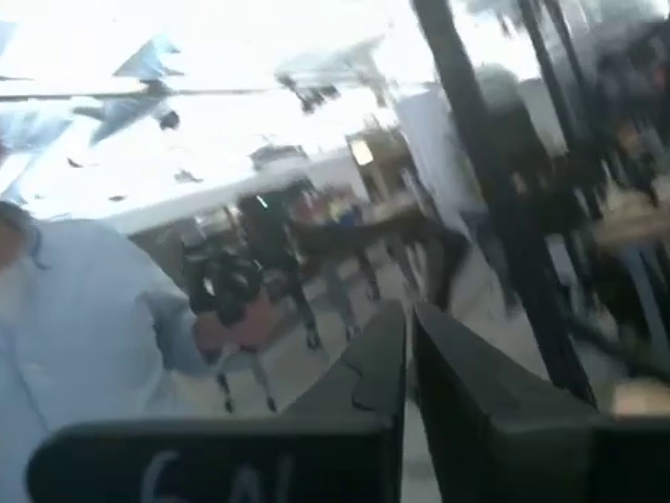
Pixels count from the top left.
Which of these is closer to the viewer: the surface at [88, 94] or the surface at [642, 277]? the surface at [642, 277]
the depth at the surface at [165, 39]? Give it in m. 3.27m
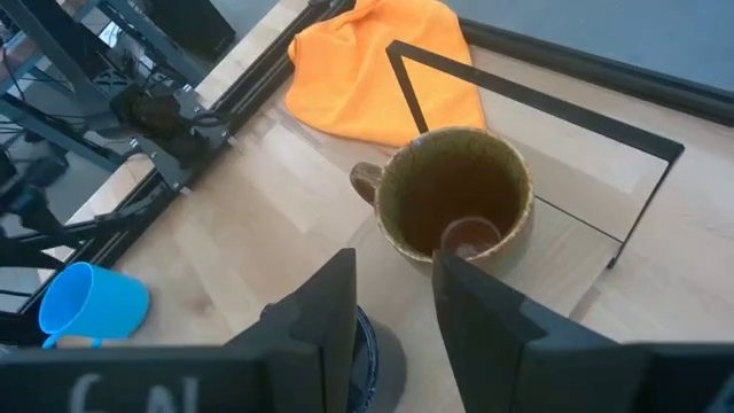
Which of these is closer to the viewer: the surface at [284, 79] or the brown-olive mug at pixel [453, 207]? the brown-olive mug at pixel [453, 207]
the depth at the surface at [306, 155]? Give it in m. 0.53m
